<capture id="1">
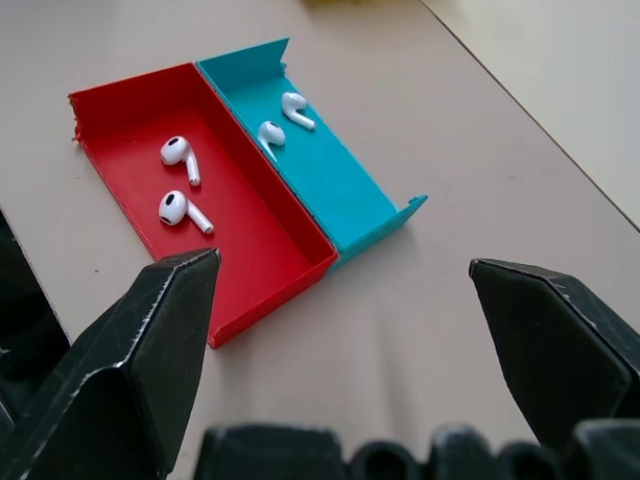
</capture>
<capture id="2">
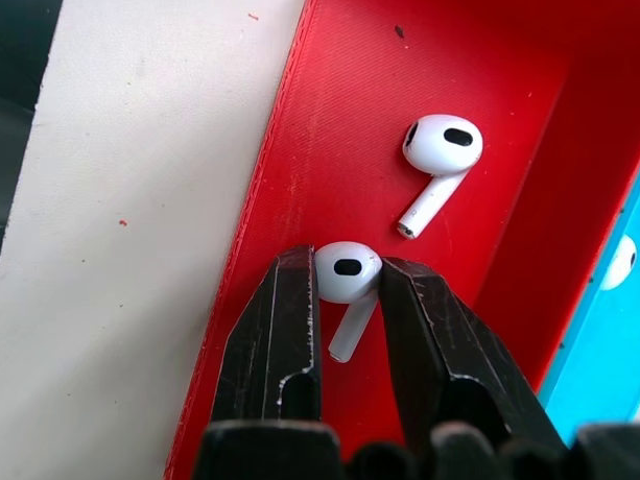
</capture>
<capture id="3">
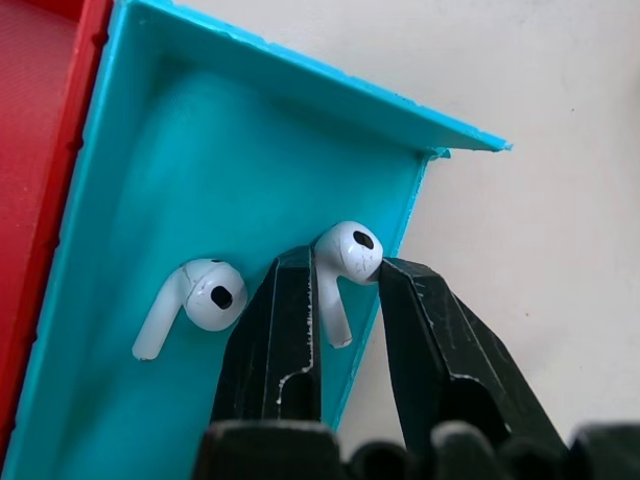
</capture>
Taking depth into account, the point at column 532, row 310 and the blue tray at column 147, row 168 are 12 centimeters apart.
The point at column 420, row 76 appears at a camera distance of 11 centimeters.
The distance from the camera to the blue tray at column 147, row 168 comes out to 9 centimeters.
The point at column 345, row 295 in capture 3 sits 11 centimeters from the camera.
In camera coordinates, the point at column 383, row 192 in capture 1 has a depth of 28 centimeters.
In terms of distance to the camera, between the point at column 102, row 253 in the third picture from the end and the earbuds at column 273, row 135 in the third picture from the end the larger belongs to the earbuds at column 273, row 135 in the third picture from the end.
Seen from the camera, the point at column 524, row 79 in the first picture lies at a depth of 40 centimeters.
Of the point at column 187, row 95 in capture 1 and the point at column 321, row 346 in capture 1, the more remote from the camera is the point at column 187, row 95 in capture 1.
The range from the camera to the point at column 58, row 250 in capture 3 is 7 centimeters.
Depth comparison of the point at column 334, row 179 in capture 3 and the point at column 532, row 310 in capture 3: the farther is the point at column 532, row 310 in capture 3.
